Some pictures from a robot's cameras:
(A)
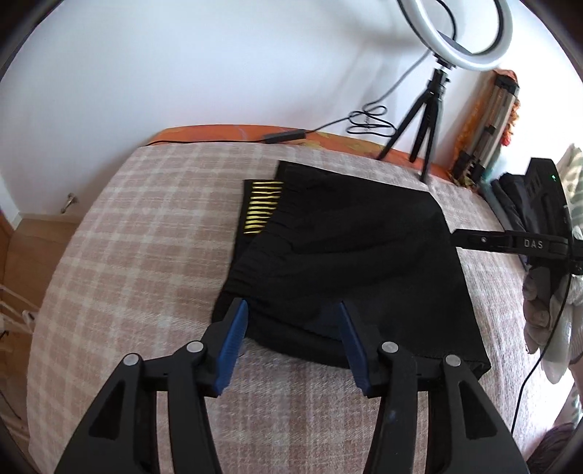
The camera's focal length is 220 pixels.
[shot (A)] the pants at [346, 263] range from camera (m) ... 0.19
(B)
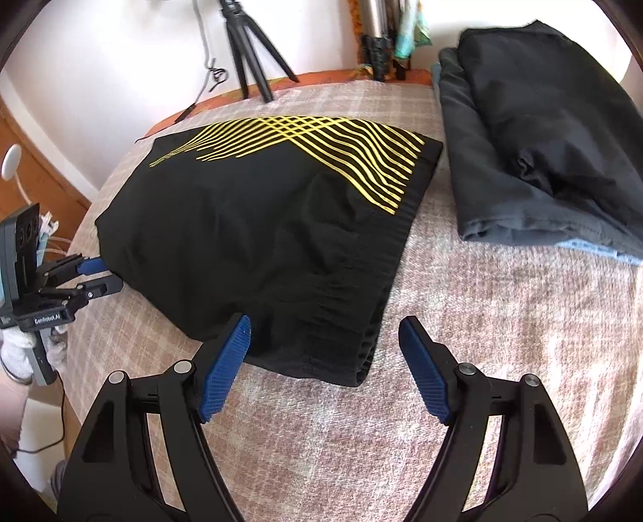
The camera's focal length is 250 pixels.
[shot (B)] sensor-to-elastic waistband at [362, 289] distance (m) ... 0.13
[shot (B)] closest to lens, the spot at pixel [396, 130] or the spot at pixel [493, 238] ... spot at pixel [493, 238]
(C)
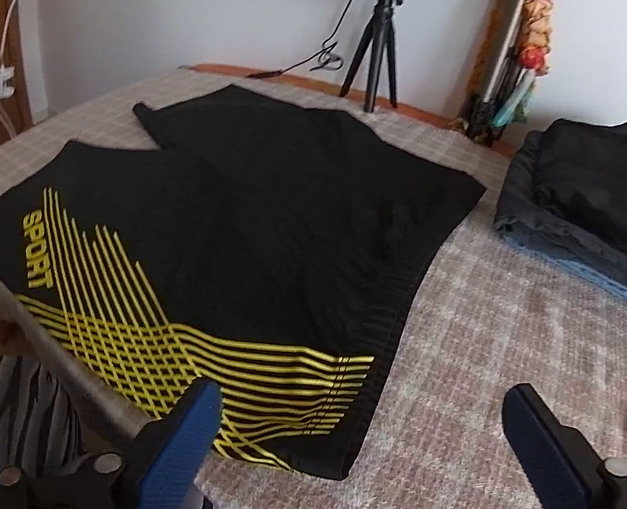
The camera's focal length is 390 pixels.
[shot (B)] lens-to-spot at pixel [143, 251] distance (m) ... 0.20
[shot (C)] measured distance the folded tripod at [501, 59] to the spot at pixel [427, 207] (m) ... 0.30
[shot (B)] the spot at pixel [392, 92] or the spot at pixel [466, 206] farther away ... spot at pixel [392, 92]
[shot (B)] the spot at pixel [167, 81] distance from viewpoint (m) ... 0.40
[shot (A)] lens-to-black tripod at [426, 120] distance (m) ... 0.29
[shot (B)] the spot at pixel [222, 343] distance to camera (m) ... 0.08
